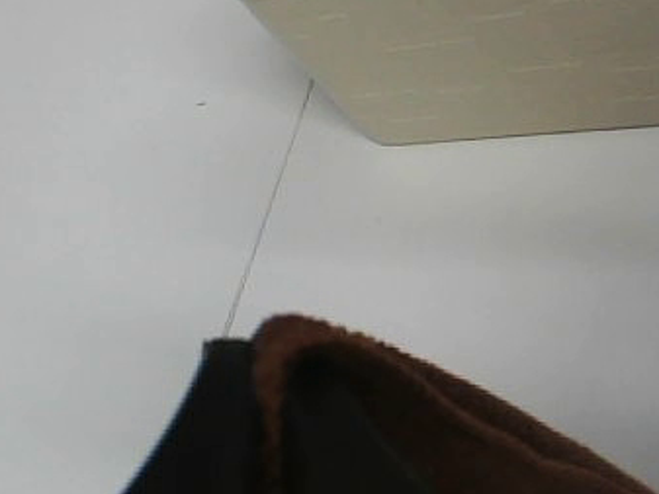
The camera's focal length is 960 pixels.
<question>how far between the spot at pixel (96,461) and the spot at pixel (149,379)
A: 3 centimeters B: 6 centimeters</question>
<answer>B: 6 centimeters</answer>
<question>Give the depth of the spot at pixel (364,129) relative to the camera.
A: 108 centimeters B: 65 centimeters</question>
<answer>B: 65 centimeters</answer>
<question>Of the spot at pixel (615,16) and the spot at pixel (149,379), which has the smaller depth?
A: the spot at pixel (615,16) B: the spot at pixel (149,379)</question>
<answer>A: the spot at pixel (615,16)</answer>
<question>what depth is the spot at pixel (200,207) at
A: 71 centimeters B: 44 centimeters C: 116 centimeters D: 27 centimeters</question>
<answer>A: 71 centimeters</answer>
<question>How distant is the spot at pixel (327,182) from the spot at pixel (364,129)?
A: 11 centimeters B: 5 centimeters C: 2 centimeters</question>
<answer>B: 5 centimeters</answer>
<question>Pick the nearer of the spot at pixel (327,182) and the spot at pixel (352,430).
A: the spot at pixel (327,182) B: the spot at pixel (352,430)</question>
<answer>B: the spot at pixel (352,430)</answer>
